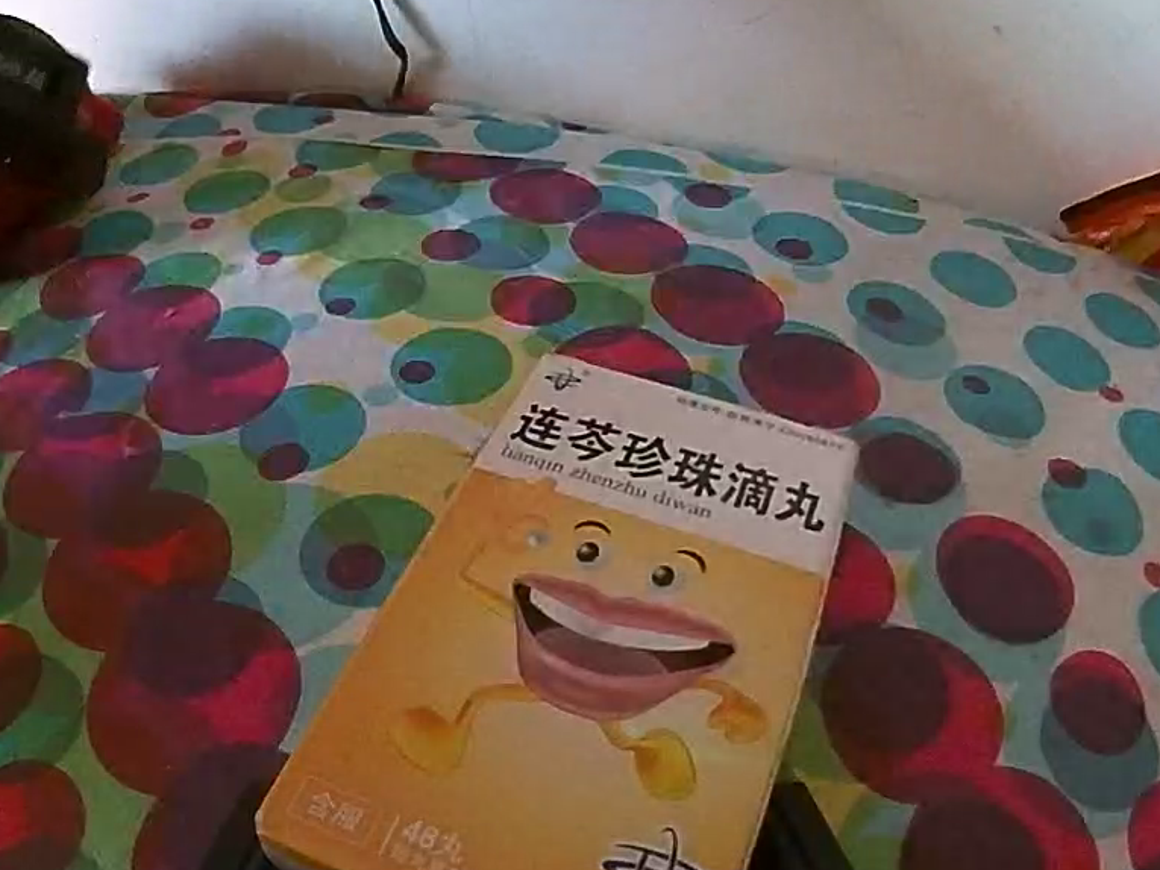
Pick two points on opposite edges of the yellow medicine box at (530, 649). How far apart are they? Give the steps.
Real span ≈ 4.9 cm
Endpoints: (396, 586), (775, 764)
Span in pixels = √((775 − 396)² + (764 − 586)²) = 419 px
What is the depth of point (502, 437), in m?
0.129
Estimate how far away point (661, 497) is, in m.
0.122
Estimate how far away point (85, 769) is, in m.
0.129
